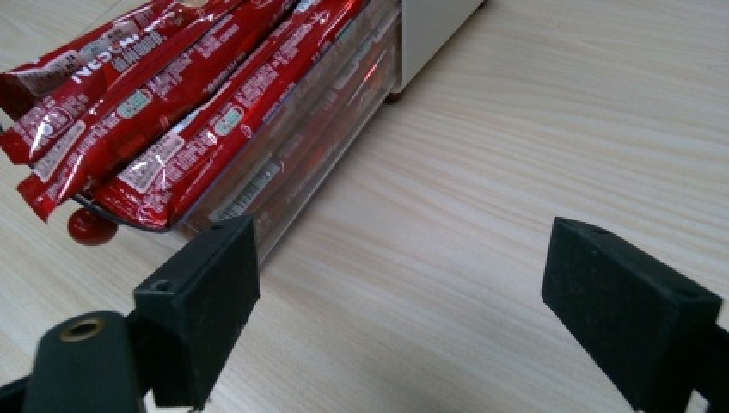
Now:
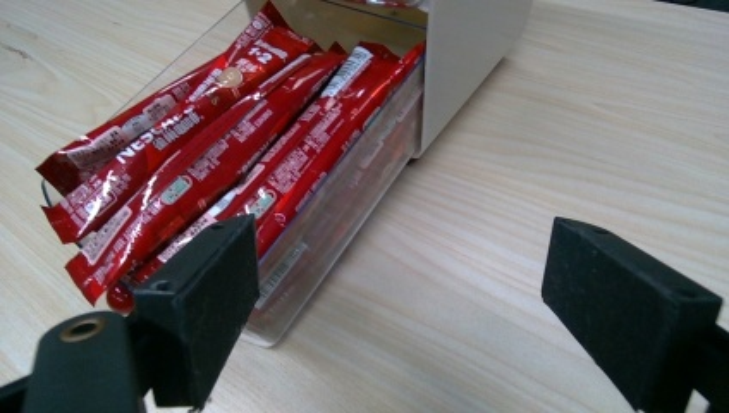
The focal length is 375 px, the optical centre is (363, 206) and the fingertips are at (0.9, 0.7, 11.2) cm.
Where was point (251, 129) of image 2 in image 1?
[216, 45]
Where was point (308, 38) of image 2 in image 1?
out of view
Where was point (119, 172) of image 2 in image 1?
[75, 92]
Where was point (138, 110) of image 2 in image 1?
[97, 35]
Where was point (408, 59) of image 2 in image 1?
out of view
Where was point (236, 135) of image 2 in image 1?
[200, 51]
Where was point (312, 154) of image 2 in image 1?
[281, 69]
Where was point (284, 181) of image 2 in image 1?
[252, 97]
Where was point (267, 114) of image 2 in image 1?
[233, 29]
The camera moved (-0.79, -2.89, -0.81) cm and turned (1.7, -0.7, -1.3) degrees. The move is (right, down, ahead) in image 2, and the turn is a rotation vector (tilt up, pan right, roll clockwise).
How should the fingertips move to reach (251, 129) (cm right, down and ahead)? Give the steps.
Same point in image 1: (216, 45)
Lens distortion: small
Corrected for the turn = (216, 45) rotated by (-1.7, 0.7, 1.3) degrees = (227, 56)
Shift in y = 56 − 129 = -73 px
Pixels from centre = 56 − 206 = -150 px
Depth = (focal length × move down − pixels from centre × move ahead) / shift = (375 × (-2.89) − (-150) × (-0.81)) / (-73) = (-1083.75 − 121.5) / (-73) = -1205.25 / (-73) = 16.5 cm
Right of the camera = (x − centre x) × depth / focal length = (251 − 363) × 16.5 / 375 = -4.9 cm
Down from the camera = (y − centre y) × depth / focal length = (129 − 206) × 16.5 / 375 = -3.4 cm
From the fingertips = (right, down, depth) − fingertips = (-4.9, -3.4, 16.5) − (0.9, 0.7, 11.2) = (-5.8, -4.1, 5.3) cm
If I closed now, would that point be between the fingertips? no
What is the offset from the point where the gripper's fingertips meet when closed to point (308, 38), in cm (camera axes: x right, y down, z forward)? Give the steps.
Same point in image 1: out of view, so can't triangulate
Depth by eye ≈ 21.0 cm
Right of the camera = (x − centre x) × depth / focal length = (308 − 363) × 21.0 / 375 = -3.1 cm
Down from the camera = (y − centre y) × depth / focal length = (38 − 206) × 21.0 / 375 = -9.4 cm
From the fingertips = (right, down, depth) − fingertips = (-3.1, -9.4, 21.0) − (0.9, 0.7, 11.2) = (-4.0, -10.1, 9.8) cm
If I closed now, would that point be between the fingertips? no
